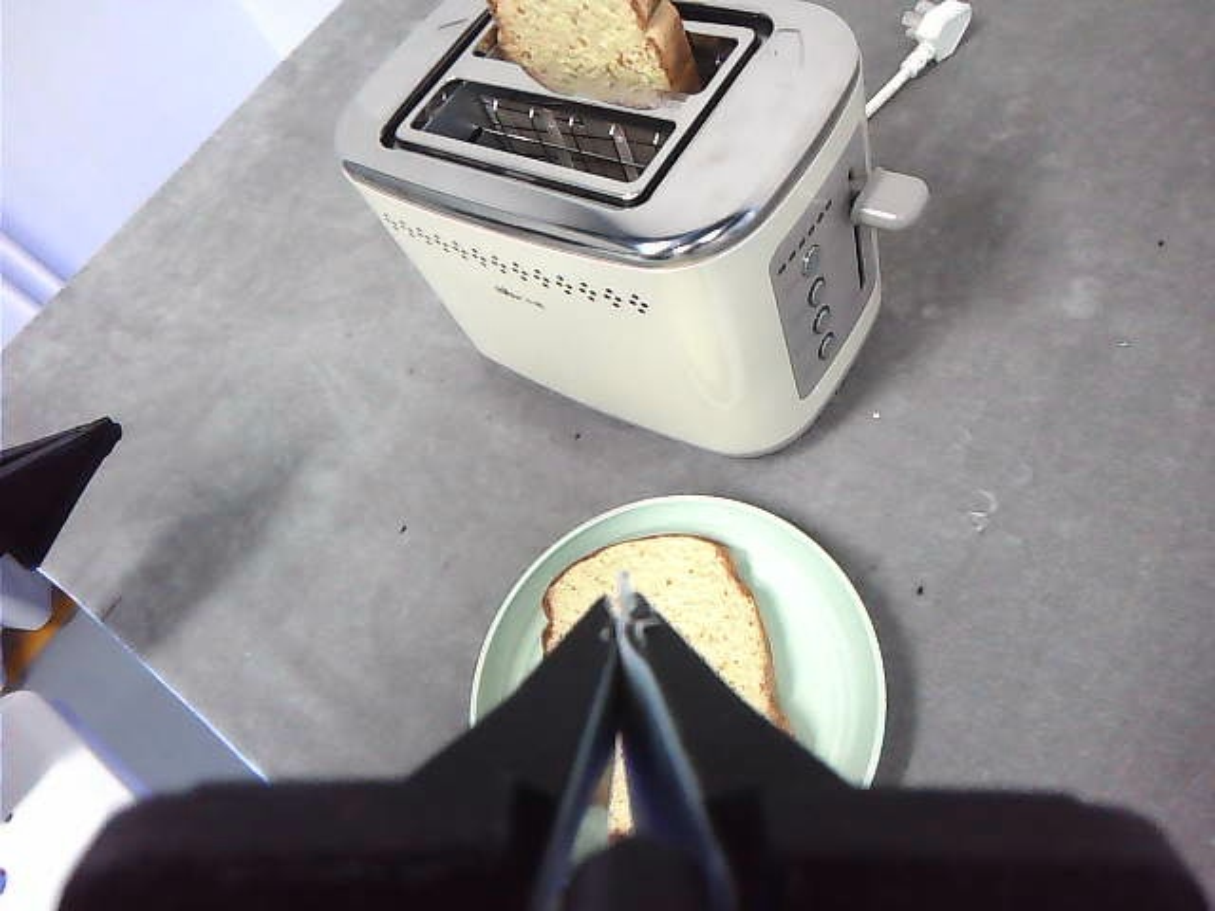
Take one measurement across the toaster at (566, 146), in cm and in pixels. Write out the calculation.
Physical span: about 28.5 cm
Endpoints: (380, 65), (880, 283)
Span in pixels = sqrt((880 - 380)^2 + (283 - 65)^2) = 545 px
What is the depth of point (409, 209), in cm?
41.2
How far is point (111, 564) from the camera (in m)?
0.585
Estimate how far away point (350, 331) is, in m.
0.632
